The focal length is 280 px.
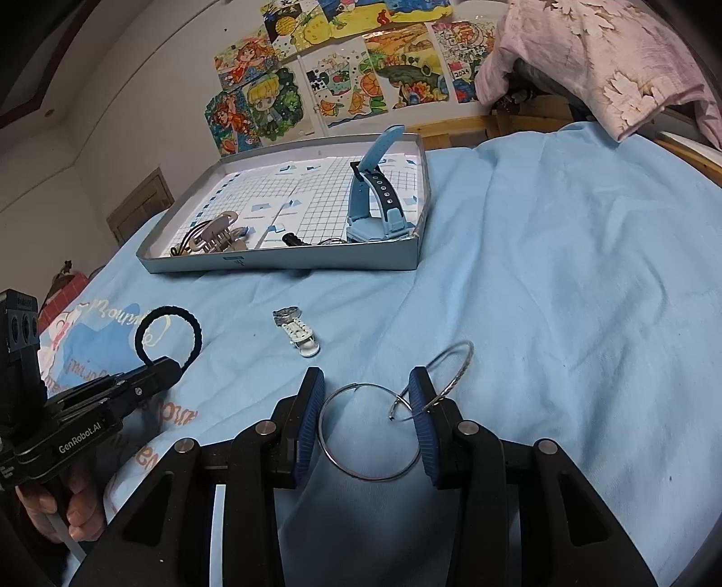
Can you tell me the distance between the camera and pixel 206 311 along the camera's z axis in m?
0.220

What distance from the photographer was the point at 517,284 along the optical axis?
0.125 m

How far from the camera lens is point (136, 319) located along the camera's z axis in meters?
0.238

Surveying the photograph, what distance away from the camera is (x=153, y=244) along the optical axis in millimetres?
293

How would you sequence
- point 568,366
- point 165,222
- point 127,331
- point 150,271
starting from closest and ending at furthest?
point 568,366
point 127,331
point 150,271
point 165,222

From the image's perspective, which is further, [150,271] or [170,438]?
[150,271]

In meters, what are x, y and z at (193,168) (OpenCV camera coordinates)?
(-0.904, -0.724, 1.150)

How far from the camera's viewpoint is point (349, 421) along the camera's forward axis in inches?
4.18

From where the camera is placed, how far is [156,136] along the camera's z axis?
1019 mm

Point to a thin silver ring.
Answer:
[368,474]

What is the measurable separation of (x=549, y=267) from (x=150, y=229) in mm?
569

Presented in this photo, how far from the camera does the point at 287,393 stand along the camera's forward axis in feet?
0.417

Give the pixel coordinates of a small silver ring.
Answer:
(286, 315)

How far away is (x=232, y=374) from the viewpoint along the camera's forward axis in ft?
0.522

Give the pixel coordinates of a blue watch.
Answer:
(375, 203)

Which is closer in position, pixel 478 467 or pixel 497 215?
pixel 478 467

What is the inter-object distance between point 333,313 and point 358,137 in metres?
0.313

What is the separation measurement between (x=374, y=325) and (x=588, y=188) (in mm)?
210

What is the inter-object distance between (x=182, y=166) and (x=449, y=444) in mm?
1675

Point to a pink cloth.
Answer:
[609,59]

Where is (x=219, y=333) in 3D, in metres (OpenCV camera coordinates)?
(-0.113, 0.023, 0.199)

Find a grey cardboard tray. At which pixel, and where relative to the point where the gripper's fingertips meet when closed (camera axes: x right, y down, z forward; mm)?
[280, 264], offset (-73, -71, 103)
